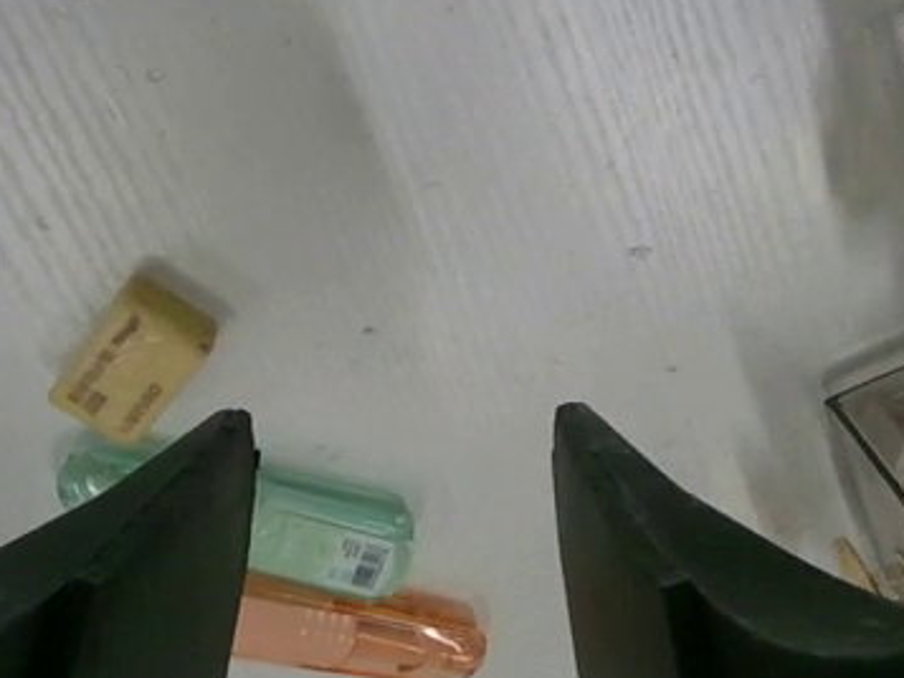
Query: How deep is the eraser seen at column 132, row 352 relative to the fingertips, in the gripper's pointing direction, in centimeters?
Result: around 4.8 cm
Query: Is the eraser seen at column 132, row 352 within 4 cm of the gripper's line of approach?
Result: no
